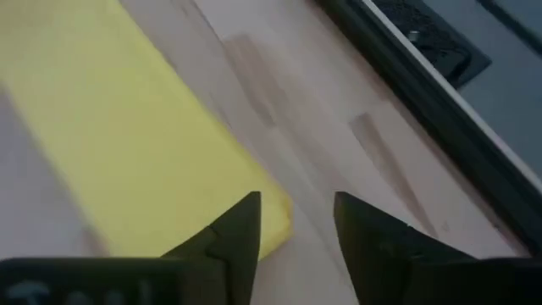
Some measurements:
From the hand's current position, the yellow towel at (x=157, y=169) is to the left.
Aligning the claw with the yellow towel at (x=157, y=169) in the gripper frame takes 3.6 inches left and 0.9 inches down.
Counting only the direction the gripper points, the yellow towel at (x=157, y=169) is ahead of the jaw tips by 3.2 inches.
